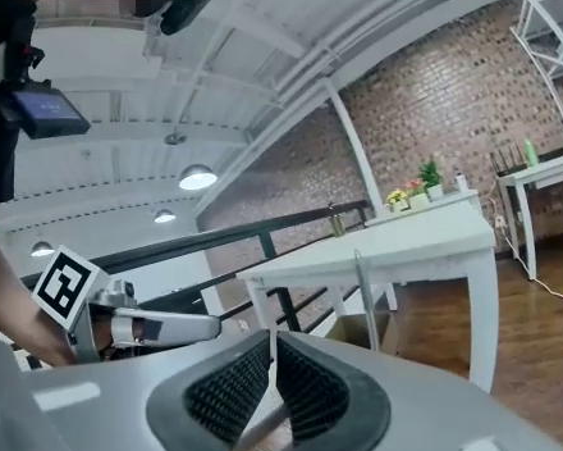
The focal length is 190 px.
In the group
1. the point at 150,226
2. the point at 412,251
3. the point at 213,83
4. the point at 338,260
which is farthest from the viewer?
the point at 150,226

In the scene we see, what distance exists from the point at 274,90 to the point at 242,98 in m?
0.648

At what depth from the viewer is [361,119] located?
79.85 inches

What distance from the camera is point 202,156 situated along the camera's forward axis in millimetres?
3846

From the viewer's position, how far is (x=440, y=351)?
29.46 inches

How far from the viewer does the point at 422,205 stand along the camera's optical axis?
1116 millimetres

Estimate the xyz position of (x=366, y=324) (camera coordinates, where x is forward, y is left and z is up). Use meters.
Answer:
(0.943, -0.468, -0.533)

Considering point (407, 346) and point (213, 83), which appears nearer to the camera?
point (407, 346)

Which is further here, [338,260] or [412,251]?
[338,260]

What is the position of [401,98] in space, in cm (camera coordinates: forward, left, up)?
(166.7, -123.6, 132.4)

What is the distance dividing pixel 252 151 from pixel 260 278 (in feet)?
10.187

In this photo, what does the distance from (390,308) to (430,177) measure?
40.40 inches

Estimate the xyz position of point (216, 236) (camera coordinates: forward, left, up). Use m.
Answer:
(0.916, 0.314, -0.051)

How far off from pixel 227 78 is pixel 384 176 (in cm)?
202.7

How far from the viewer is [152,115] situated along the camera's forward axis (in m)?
2.208

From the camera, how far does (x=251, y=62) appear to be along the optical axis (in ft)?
6.457

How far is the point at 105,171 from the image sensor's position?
110.61 inches

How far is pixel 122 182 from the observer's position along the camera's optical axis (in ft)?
11.192

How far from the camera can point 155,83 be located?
1.637 meters

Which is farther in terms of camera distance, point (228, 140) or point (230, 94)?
point (228, 140)

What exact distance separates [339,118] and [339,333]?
2.312m

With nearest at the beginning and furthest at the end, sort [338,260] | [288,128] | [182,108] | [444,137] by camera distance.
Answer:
[338,260]
[444,137]
[182,108]
[288,128]

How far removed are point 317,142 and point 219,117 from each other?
1603mm
